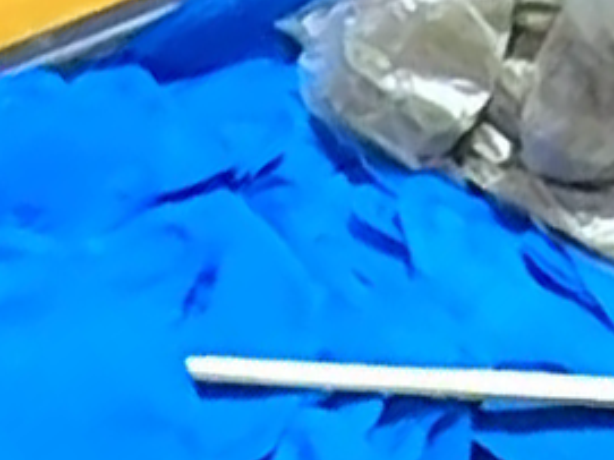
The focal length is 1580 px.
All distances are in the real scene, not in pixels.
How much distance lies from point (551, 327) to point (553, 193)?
1.82 inches

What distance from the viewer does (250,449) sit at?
1.216ft

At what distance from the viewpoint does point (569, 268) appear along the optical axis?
438 mm

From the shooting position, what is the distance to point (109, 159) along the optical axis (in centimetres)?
44.0

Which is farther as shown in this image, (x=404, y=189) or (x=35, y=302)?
(x=404, y=189)

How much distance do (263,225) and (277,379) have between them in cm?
5.1

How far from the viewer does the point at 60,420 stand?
370 mm

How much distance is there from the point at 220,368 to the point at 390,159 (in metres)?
0.105

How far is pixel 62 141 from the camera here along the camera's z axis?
45.6 cm

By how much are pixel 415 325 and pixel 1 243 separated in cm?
10.7

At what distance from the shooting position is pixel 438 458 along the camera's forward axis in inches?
15.41

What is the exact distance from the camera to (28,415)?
1.222ft

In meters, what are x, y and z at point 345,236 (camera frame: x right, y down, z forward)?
(0.010, 0.002, 0.429)

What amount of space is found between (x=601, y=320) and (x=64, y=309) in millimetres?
142

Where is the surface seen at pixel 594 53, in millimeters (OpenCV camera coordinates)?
(81, -50, 443)

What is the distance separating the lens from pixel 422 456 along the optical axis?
0.390 m

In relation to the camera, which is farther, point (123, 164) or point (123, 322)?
point (123, 164)

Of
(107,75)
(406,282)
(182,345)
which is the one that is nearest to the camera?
(182,345)

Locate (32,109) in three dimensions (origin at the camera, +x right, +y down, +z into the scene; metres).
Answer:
(-0.079, -0.035, 0.474)

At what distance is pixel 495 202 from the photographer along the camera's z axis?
45.7 cm

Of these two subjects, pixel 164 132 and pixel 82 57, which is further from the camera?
pixel 82 57

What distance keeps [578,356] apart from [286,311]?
8.0 cm

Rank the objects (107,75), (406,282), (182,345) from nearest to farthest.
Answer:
1. (182,345)
2. (406,282)
3. (107,75)
